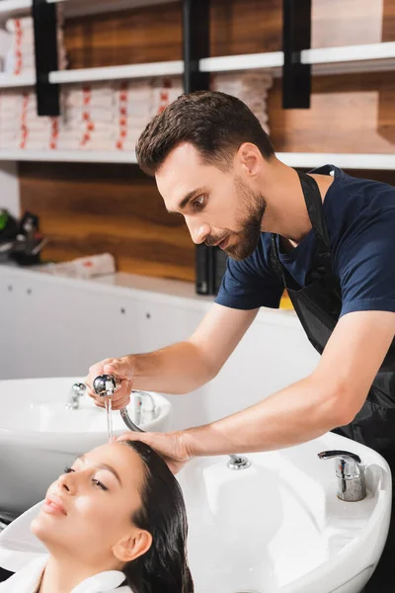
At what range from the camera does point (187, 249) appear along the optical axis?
10.6 feet

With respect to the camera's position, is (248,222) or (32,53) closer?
(248,222)

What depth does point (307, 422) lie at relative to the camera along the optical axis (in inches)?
48.0

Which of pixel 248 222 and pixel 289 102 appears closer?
pixel 248 222

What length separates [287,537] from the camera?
135 cm

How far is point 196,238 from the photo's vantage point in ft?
4.70

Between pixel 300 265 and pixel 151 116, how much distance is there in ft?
4.96

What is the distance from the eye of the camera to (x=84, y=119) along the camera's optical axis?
3.10m

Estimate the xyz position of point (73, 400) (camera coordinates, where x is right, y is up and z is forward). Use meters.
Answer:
(-0.30, -0.25, 1.85)

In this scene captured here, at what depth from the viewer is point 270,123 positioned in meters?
2.90

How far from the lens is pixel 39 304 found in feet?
10.9

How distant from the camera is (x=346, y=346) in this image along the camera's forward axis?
123 cm

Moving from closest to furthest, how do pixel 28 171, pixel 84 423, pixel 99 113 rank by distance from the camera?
pixel 84 423 → pixel 99 113 → pixel 28 171

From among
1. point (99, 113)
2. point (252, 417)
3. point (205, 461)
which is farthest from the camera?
point (99, 113)

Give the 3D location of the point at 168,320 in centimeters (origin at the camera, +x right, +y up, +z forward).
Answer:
(-11, -9, 291)

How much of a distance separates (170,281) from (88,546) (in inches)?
86.3

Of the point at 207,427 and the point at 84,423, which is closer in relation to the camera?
the point at 207,427

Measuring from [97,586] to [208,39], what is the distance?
6.88 feet

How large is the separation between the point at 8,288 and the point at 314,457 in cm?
227

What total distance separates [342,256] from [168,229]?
192 cm

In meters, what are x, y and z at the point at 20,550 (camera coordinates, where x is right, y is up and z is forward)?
(-0.29, -0.42, 1.28)

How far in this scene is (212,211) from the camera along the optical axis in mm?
1387

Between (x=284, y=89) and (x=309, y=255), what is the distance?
3.73ft
